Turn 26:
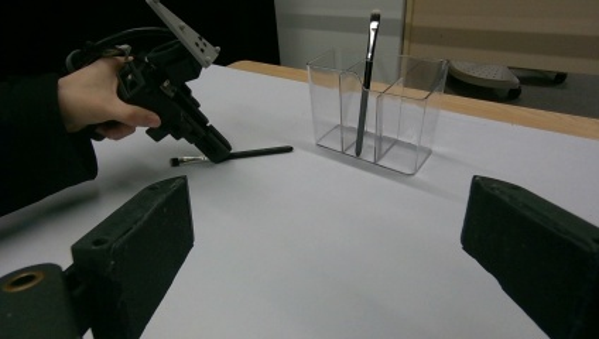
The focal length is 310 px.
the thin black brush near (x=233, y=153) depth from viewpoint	37.6 cm
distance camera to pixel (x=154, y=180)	36.0 cm
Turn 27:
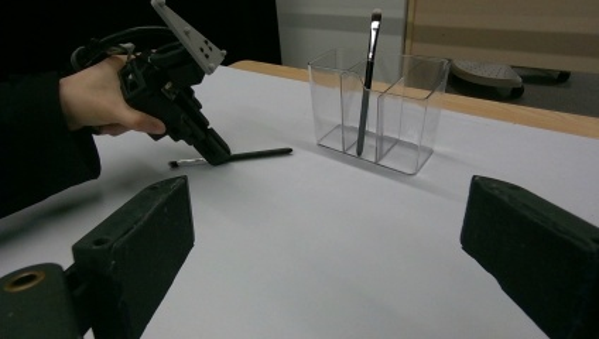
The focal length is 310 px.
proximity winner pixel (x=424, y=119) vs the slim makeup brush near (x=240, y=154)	pixel (x=424, y=119)
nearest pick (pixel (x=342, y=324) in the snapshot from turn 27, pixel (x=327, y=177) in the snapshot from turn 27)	pixel (x=342, y=324) in the snapshot from turn 27
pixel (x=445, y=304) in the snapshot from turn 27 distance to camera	20.6 cm
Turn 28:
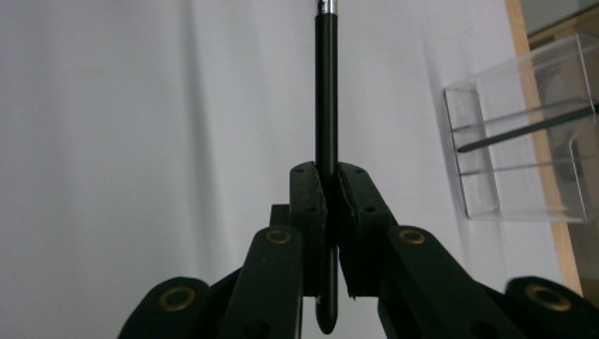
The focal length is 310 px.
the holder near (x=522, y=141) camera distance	23.4 cm
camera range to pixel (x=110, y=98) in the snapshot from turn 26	29.2 cm
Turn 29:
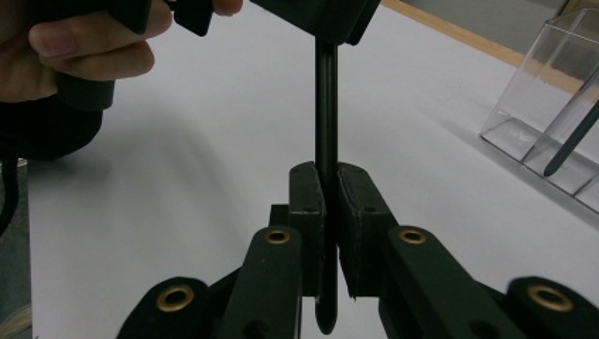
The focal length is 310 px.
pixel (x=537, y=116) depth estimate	23.1 cm
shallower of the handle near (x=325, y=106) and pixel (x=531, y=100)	the handle near (x=325, y=106)
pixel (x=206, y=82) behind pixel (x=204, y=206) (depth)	11.1 cm
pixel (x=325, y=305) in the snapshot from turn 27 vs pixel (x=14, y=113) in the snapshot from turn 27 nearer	pixel (x=325, y=305) in the snapshot from turn 27
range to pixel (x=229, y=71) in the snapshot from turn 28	18.9 cm
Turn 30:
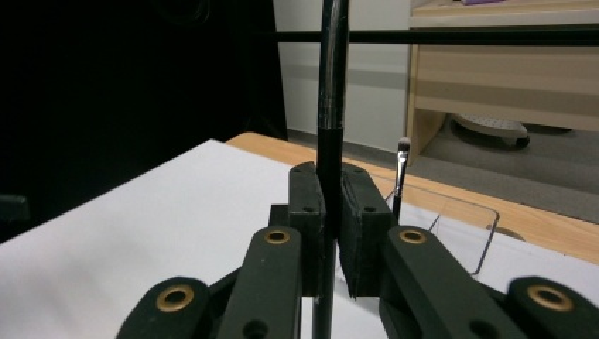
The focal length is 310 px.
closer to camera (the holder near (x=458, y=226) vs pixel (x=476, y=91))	the holder near (x=458, y=226)
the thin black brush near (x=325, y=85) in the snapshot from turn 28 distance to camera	8.3 cm
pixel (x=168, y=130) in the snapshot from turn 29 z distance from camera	27.1 cm
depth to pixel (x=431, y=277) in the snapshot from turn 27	22.3 cm
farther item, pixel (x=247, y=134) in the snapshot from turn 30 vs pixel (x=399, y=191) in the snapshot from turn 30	pixel (x=247, y=134) in the snapshot from turn 30
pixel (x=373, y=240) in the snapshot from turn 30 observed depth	7.7 cm
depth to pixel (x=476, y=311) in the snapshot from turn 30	4.8 cm
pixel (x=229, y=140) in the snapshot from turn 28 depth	18.3 cm
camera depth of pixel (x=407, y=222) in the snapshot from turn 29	21.4 cm
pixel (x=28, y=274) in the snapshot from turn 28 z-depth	13.1 cm
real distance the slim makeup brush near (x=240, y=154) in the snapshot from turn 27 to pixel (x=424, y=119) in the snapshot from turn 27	20.9 cm
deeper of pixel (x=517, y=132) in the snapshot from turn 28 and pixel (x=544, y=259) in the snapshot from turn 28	pixel (x=544, y=259) in the snapshot from turn 28
